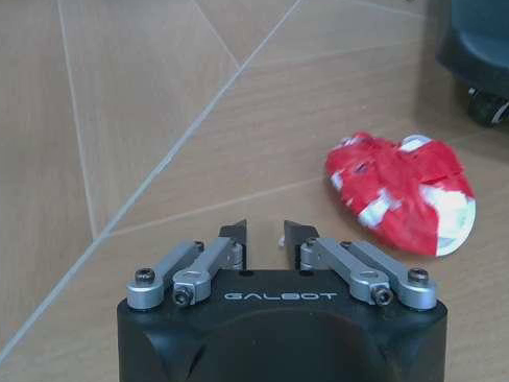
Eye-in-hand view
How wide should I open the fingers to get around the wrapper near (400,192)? 7.7 cm.
